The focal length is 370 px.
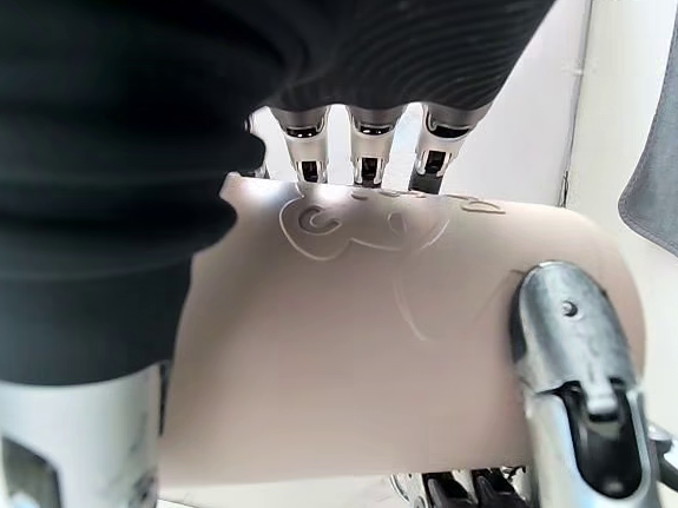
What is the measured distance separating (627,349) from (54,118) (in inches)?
3.86

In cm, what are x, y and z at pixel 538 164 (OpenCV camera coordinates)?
(35.1, -15.8, 66.5)

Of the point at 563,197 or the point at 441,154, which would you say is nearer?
the point at 441,154

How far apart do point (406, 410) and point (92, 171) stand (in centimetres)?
7.2

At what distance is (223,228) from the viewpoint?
0.062 metres

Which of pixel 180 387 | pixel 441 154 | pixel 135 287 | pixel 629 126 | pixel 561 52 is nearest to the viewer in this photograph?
pixel 135 287

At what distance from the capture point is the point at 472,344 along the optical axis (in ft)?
0.267

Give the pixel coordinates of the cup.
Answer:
(377, 353)

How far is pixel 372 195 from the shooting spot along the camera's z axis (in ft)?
0.310

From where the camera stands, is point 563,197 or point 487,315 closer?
point 487,315

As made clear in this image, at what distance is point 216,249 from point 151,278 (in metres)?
0.033

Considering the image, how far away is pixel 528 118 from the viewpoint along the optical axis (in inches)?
25.42

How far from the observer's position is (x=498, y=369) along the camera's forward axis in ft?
0.271

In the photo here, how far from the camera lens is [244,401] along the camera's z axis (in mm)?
77

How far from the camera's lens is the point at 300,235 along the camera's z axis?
8.6cm

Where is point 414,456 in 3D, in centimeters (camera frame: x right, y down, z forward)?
(1.7, 4.6, 8.3)

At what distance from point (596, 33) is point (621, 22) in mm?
93

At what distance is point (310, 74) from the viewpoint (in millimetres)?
67
